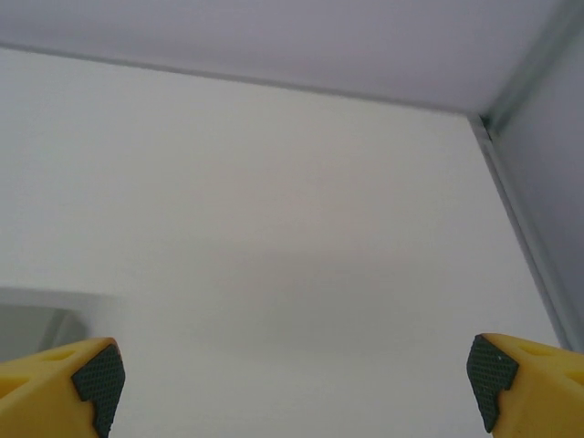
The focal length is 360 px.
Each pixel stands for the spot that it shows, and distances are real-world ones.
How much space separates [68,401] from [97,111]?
1.318 ft

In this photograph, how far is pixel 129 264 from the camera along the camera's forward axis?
0.985 ft

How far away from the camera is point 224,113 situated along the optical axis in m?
0.43

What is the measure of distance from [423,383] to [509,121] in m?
0.39

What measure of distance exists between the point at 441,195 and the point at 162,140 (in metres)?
0.31

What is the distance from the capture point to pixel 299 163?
39.6 cm

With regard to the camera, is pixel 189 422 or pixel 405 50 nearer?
pixel 189 422

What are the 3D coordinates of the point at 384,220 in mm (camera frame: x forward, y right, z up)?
(365, 93, -2)

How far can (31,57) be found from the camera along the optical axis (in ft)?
1.43

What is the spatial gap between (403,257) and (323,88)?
27.0 cm

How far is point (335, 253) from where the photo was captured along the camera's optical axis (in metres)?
0.34

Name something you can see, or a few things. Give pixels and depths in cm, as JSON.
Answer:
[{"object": "paper box", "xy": [32, 319], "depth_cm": 26.3}, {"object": "metal post", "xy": [511, 100], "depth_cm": 47.4}]

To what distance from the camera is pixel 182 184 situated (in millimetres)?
356

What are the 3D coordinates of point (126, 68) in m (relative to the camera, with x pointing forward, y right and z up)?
(0.453, -0.215, 0.191)

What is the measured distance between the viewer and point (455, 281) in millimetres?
335

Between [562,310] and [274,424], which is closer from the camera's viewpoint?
[274,424]

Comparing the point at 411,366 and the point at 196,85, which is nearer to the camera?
the point at 411,366

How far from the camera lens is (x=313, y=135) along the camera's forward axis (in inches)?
16.80
